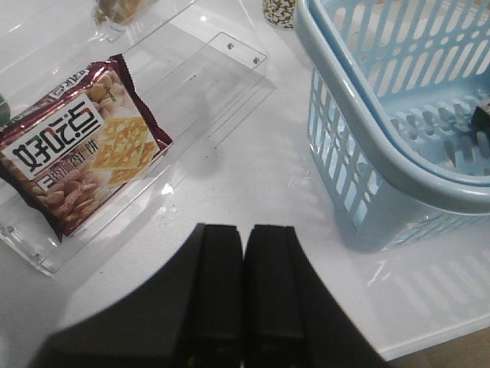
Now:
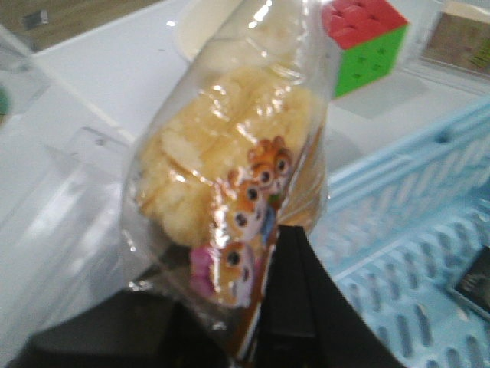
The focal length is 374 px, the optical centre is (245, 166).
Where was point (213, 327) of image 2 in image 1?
out of view
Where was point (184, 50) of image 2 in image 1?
out of view
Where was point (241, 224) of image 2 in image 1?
out of view
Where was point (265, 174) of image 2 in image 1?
out of view
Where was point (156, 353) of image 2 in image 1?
on the gripper
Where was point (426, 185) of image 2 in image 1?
[442, 26]
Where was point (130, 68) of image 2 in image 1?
out of view
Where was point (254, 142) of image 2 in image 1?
out of view
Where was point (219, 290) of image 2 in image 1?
out of view
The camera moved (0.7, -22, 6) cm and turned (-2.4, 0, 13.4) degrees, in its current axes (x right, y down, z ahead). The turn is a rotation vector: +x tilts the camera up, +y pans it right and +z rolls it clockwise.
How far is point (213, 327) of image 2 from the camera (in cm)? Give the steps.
Same point in image 1: out of view, so can't triangulate
Depth: about 8.1 cm
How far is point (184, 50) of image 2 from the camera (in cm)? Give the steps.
Same point in image 1: out of view, so can't triangulate
Depth: about 34.7 cm
